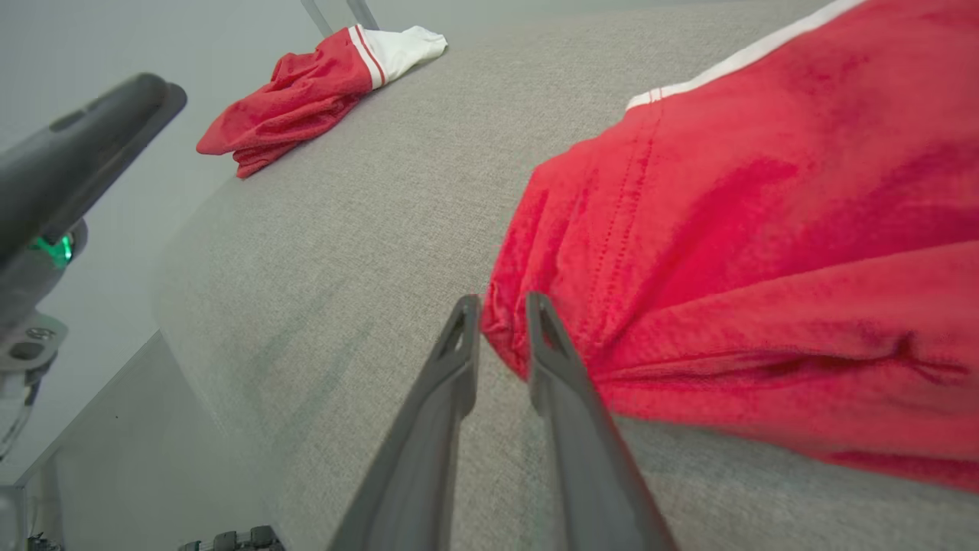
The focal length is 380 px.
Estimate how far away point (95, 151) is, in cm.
10.9
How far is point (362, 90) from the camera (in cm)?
40.1
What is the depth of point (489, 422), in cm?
15.7
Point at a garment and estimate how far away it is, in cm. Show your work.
Location: (362, 58)
Endpoints: (214, 154), (395, 33)
Apparent size = √((395 − 214)² + (154 − 33)²) = 218 px
True size ≈ 24.8 cm
Depth = focal length × true size / apparent size = 380 × 24.8 / 218 = 43.2 cm
